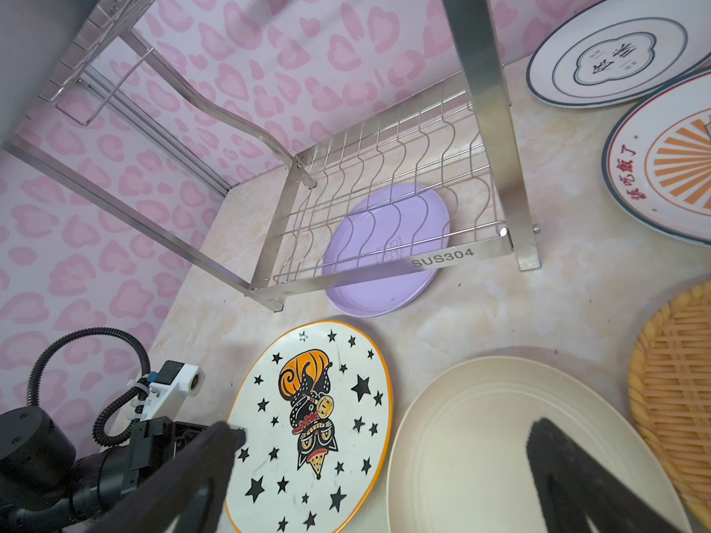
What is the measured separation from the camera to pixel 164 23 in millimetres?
604

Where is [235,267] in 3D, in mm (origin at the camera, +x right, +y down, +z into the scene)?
(-255, 2, 666)

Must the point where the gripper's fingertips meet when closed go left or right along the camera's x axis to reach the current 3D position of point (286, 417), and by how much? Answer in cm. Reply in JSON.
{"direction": "left", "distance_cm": 9.0}

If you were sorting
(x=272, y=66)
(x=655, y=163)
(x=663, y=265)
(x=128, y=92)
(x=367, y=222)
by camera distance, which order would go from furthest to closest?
(x=128, y=92) → (x=272, y=66) → (x=367, y=222) → (x=655, y=163) → (x=663, y=265)

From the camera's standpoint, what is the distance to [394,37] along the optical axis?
519mm

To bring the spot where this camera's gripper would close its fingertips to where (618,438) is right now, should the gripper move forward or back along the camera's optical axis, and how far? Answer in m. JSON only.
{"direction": "forward", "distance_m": 0.092}

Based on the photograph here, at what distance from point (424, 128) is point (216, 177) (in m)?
0.674

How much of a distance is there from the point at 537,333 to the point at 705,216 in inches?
6.40

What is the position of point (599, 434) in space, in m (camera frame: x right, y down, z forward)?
(0.173, 0.111, 0.197)

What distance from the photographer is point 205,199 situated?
0.926m

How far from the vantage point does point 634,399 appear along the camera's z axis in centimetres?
19.3

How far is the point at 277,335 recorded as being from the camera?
0.480 meters

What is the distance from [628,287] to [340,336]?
29.6 cm

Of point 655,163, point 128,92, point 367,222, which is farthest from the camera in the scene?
point 128,92

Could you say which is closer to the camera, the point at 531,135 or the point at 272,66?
the point at 531,135

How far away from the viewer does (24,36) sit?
7.37 inches

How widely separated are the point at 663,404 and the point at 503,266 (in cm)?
16.3

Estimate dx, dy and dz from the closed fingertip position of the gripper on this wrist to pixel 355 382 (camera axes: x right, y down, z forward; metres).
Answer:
(-0.005, 0.073, 0.246)

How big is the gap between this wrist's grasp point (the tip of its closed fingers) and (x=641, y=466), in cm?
20.2

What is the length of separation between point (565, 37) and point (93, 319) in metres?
1.008

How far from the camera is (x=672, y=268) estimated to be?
0.755 ft

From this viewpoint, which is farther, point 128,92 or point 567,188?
point 128,92

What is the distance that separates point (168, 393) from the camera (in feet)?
1.257

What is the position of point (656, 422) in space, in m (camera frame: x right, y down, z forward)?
(0.203, 0.098, 0.184)

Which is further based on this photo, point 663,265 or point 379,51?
point 379,51

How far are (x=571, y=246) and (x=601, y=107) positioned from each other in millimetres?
186

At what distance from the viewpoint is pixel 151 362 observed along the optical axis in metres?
0.668
